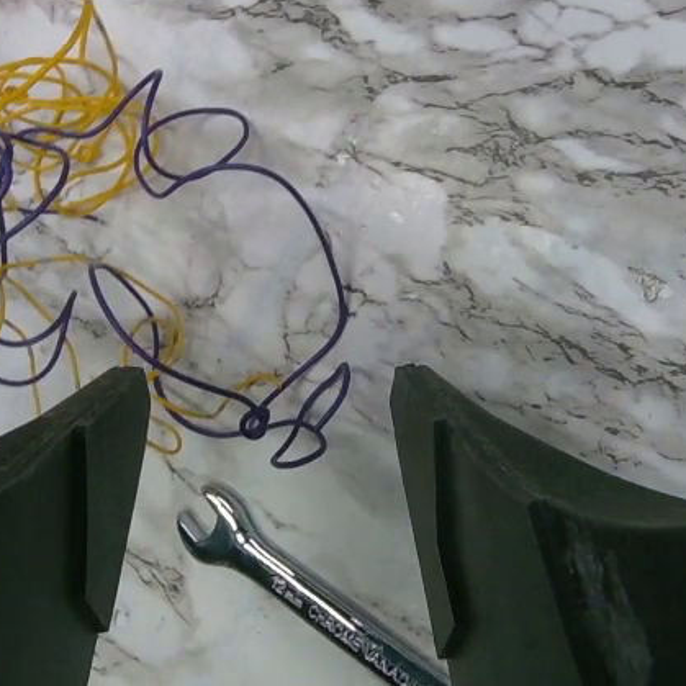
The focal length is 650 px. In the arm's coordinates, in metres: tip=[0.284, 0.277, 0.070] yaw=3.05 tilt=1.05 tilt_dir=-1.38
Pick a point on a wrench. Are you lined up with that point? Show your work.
Wrench: pixel (233, 546)
Going straight down, the gripper lands at: (354, 377)
Offset right in the picture ~ -0.043 m
Offset up in the picture ~ -0.054 m
Picture right, in the arm's axes = (cos(yaw), sin(yaw)) = (cos(3.05), sin(3.05)) = (-0.996, 0.091)
Picture up, in the arm's axes = (-sin(yaw), cos(yaw)) = (-0.091, -0.996)
Move = offset right * picture right + offset up * picture up = -0.043 * (-0.996, 0.091) + (-0.054) * (-0.091, -0.996) = (0.048, 0.050) m
Goal = tip + move = (0.284, 0.277) + (0.048, 0.050) = (0.332, 0.327) m
Length of the move = sqrt(0.048**2 + 0.050**2) = 0.069 m
Lined up (within 0.02 m)? 0.069 >= 0.02, so no
